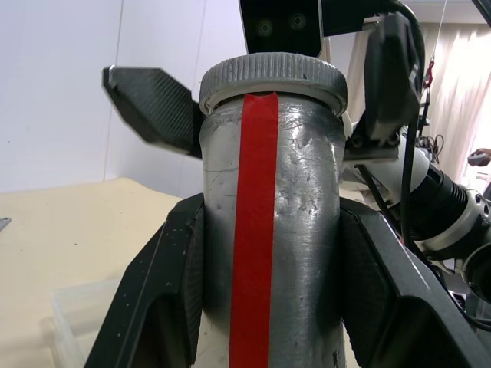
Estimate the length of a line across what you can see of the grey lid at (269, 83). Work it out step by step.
Physical size ~ 4.4 cm
Endpoints: (201, 83), (345, 85)
Size in pixels = sqrt((345 - 201)**2 + (85 - 83)**2) = 144 px
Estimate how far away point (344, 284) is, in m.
0.078
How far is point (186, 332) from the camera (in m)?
0.062
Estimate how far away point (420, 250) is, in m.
0.276
